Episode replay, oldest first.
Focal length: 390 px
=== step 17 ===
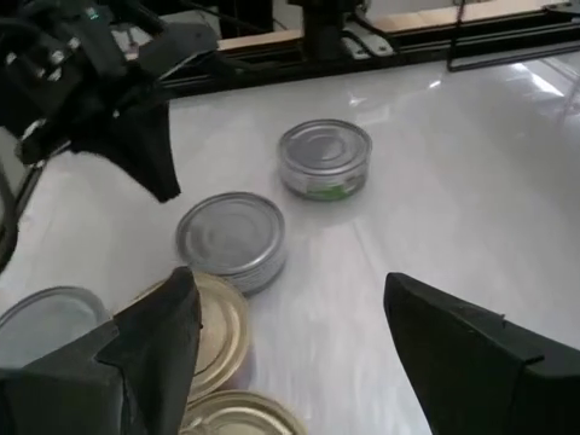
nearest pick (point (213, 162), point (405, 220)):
Point (405, 220).
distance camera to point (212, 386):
20.9 centimetres.
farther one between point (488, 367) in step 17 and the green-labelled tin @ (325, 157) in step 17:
The green-labelled tin @ (325, 157) in step 17.
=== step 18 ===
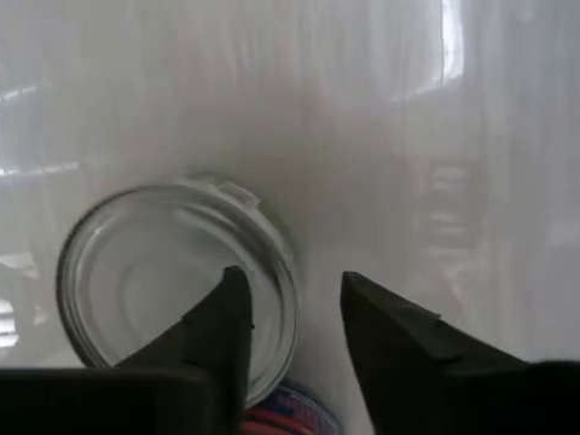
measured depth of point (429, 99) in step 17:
47.9 centimetres.
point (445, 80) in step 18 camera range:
13.7 centimetres.
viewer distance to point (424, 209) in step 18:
14.9 centimetres.
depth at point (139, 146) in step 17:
27.4 centimetres.
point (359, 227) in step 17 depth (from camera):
34.4 centimetres.
